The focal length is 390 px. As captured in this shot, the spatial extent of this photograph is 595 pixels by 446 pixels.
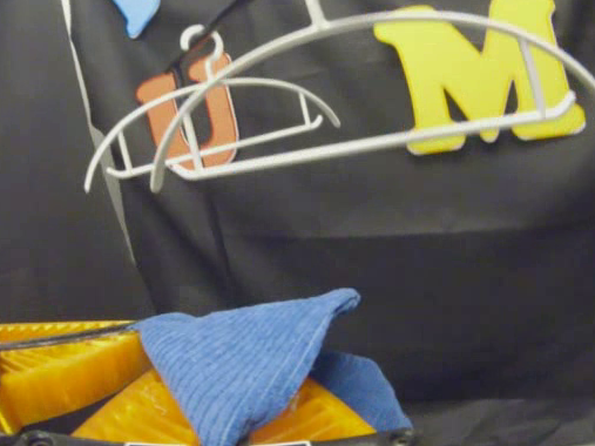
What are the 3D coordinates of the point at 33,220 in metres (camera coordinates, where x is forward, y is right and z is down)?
(0.871, -0.735, 0.005)

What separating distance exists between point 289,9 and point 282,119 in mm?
270

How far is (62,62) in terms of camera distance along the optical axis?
2.704ft

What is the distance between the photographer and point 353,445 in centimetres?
7.4

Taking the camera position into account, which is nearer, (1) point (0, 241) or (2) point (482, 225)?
(2) point (482, 225)

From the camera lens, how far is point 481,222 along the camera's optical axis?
0.671 meters

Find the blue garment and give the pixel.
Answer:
(241, 371)

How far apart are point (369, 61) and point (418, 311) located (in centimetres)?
59.1

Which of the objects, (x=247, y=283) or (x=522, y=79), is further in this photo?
(x=247, y=283)

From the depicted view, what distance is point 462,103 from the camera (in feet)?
1.981

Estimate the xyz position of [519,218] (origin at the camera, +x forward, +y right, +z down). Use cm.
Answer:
(63.8, 43.3, 0.1)

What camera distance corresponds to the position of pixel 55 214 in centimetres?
89.7

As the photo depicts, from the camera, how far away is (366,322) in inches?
33.11

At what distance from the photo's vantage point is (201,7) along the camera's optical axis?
2.430ft

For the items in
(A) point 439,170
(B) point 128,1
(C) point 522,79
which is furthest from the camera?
(B) point 128,1

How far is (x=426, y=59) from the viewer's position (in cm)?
60.0

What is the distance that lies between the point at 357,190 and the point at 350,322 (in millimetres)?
352

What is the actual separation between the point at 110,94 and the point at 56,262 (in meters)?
0.589
